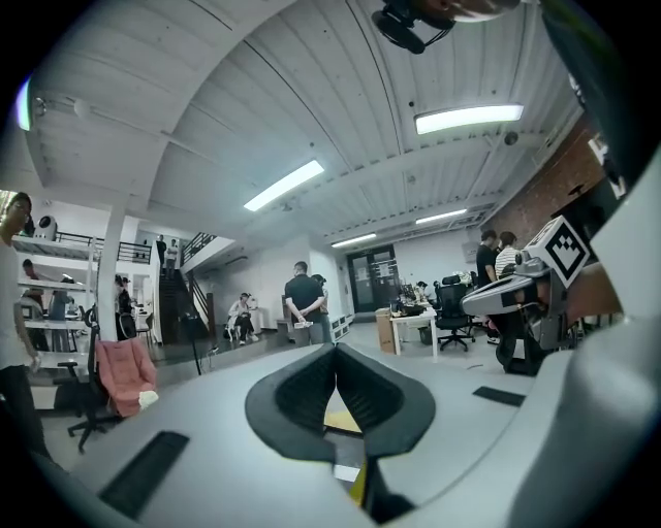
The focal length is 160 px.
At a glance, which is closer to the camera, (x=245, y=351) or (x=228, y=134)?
(x=228, y=134)

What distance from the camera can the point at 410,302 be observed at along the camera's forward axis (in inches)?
110.99

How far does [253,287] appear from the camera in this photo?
4.60m

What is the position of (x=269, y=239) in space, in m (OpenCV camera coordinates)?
(-1.690, -0.679, 3.905)

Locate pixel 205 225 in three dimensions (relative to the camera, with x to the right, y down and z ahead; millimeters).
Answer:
(-2515, -791, 2515)

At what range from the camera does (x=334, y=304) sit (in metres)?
4.41

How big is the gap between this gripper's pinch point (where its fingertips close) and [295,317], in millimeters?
1987

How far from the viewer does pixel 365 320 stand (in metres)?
5.41

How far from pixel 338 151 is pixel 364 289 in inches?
178.95

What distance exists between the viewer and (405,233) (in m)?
4.85

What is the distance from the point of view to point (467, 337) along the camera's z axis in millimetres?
2099

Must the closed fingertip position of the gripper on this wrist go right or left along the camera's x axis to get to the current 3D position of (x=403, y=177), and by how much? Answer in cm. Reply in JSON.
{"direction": "right", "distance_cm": 117.0}

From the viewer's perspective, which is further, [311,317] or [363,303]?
[363,303]

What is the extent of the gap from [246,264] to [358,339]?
415.4cm

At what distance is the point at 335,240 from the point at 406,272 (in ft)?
8.76

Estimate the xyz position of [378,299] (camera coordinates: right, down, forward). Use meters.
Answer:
(1.566, 1.191, 5.283)

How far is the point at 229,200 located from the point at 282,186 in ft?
4.37

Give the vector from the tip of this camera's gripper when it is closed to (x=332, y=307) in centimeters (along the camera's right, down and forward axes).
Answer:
(-5.1, 113.3, 418.1)

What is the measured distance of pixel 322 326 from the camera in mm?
2195

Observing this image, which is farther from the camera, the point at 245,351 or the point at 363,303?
the point at 363,303

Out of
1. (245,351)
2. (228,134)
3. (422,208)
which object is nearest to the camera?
(228,134)

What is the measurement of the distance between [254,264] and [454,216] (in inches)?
241.68

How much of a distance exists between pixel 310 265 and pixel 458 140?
368.7 centimetres

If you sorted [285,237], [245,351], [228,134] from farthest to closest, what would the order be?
1. [285,237]
2. [245,351]
3. [228,134]

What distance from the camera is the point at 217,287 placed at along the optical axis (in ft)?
17.80

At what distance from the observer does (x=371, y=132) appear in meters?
1.46

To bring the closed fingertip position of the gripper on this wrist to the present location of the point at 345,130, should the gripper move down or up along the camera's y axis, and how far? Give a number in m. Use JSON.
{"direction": "up", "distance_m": 1.555}
